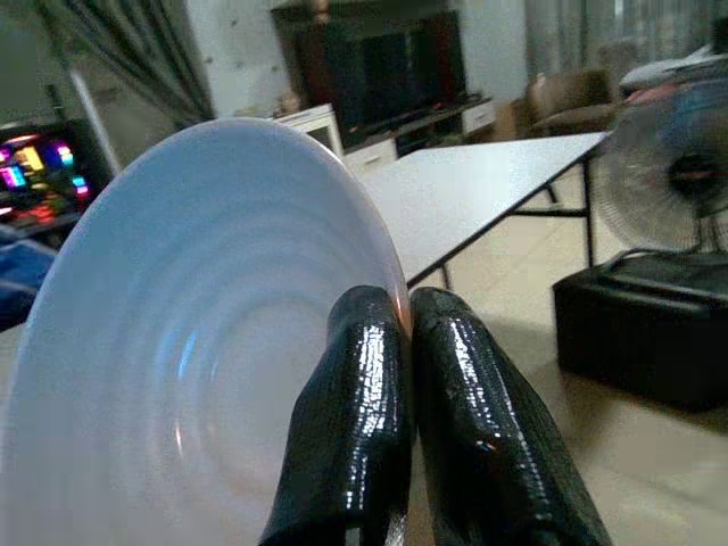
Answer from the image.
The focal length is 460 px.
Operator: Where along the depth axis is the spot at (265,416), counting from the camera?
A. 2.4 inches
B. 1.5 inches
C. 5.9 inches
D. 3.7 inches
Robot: C
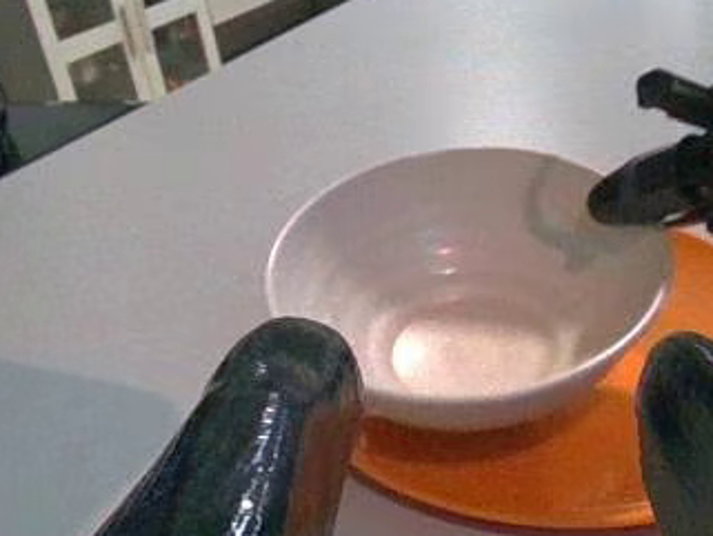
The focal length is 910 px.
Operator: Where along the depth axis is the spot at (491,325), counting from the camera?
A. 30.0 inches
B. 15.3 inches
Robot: B
